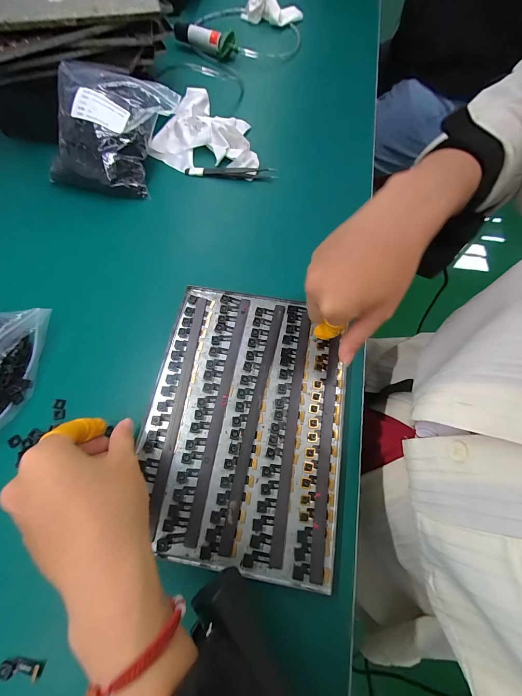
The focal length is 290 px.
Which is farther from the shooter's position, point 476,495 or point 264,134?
point 264,134

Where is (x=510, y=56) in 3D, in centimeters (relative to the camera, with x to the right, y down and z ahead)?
(64.8, -75.7, 76.2)

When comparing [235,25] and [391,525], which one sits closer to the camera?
[391,525]

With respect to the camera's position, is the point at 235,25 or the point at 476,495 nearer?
the point at 476,495

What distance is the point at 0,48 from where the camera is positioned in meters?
0.347

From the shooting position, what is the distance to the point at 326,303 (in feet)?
0.729

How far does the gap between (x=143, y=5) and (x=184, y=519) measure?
60.1 cm

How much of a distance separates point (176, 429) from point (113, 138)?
35.3 centimetres

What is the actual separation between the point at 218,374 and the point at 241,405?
0.039 meters

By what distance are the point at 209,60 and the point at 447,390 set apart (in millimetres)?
667

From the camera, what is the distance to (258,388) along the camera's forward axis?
28.6 cm

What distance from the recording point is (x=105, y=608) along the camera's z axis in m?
0.143

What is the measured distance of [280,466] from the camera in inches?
10.20

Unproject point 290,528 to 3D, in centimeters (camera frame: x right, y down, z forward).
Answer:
(2.4, 14.8, 24.1)

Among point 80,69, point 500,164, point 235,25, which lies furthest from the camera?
point 235,25

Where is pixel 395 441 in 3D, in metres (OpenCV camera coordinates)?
(0.132, 0.092, 0.287)

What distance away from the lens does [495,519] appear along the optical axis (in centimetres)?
15.7

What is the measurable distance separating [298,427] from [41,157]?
1.717 feet

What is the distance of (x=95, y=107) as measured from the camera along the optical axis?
350 mm

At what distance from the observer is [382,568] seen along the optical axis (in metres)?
0.316

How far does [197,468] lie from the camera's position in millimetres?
259

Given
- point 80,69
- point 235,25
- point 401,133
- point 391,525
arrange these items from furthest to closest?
point 401,133
point 235,25
point 80,69
point 391,525

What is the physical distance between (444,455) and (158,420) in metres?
0.231
